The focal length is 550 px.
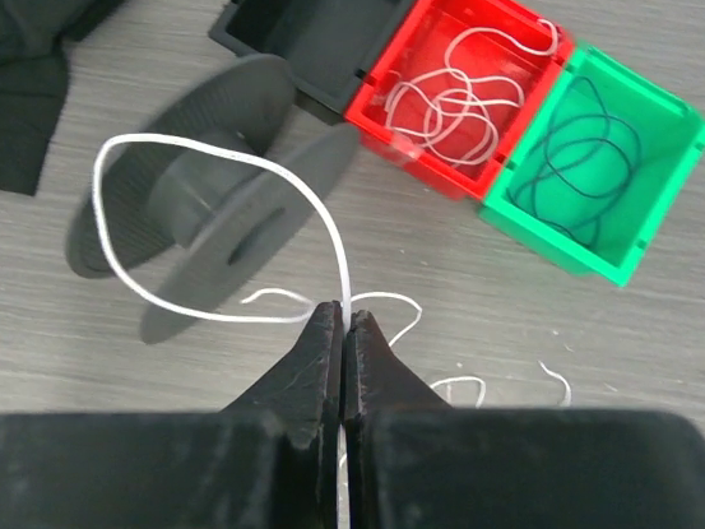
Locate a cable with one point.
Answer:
[344, 277]

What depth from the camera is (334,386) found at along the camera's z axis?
95 mm

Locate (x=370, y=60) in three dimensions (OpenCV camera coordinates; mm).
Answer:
(14, -153, 410)

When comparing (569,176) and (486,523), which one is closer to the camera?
(486,523)

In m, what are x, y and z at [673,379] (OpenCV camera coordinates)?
(0.278, 0.099, 0.473)

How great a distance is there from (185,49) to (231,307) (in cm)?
23.6

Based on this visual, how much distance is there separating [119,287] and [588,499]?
492 millimetres

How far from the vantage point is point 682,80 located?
494mm

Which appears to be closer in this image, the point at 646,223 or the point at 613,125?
the point at 646,223

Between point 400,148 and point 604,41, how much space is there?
0.810ft

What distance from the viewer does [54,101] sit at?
481 millimetres

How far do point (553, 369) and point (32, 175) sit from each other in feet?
1.578

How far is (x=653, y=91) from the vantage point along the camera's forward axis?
1.456 ft

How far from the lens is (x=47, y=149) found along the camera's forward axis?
18.99 inches

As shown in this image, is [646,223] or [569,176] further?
[569,176]

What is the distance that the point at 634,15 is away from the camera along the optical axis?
49.8 cm

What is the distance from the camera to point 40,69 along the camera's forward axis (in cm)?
47.6

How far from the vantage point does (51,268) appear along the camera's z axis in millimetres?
475
